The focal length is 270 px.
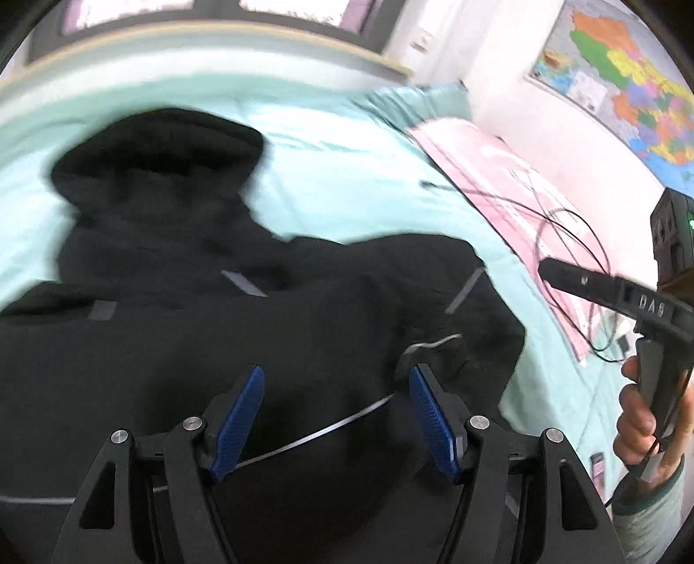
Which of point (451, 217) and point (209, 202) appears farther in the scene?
point (451, 217)

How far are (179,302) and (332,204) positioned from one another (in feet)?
0.819

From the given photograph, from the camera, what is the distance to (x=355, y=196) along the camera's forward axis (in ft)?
1.341

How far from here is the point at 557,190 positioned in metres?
0.539

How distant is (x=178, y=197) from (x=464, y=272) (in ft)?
1.081

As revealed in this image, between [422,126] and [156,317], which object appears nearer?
[156,317]

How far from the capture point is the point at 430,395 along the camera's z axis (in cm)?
9.0

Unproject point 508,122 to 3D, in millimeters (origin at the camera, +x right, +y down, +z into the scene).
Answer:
(574, -575, 728)

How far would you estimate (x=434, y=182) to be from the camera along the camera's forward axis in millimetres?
565

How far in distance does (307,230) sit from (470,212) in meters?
0.396

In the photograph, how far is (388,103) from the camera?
66.3 cm

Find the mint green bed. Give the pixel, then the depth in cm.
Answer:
(355, 171), 46.4 cm

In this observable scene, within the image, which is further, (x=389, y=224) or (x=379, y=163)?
(x=379, y=163)

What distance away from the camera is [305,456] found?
0.489 ft

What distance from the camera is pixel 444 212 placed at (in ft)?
1.591

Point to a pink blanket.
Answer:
[500, 180]

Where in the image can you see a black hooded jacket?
(205, 330)

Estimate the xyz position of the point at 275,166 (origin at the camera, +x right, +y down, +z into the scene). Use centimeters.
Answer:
(-11.2, -18.5, 39.6)

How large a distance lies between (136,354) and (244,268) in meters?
0.122

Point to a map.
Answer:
(624, 70)

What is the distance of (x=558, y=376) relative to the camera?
0.992ft
